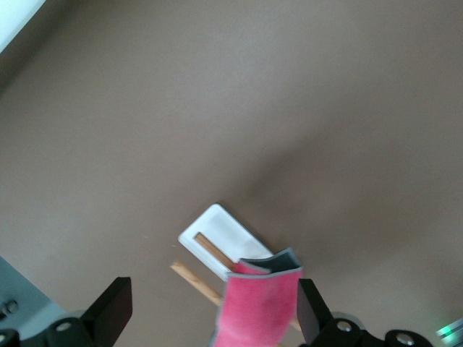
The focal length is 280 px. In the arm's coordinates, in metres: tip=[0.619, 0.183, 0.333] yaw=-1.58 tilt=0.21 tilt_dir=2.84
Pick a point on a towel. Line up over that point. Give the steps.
Towel: pixel (256, 314)
Going straight down, the gripper lands at: (239, 157)
Offset right in the image ≈ 0.028 m
Offset up in the image ≈ -0.205 m
Image right, in the arm's axes = (cos(yaw), sin(yaw)) = (cos(-1.58), sin(-1.58)) = (-0.009, -1.000)
Image up, in the arm's axes = (-sin(yaw), cos(yaw)) = (1.000, -0.009)
Move = offset right * image right + offset up * image up = 0.028 * (-0.009, -1.000) + (-0.205) * (1.000, -0.009) = (-0.205, -0.026) m
Goal = tip + move = (0.619, 0.183) + (-0.205, -0.026) = (0.414, 0.157) m
Length of the move = sqrt((-0.205)^2 + (-0.026)^2) = 0.207 m
Already lined up (within 0.02 m)? 0.207 >= 0.02, so no
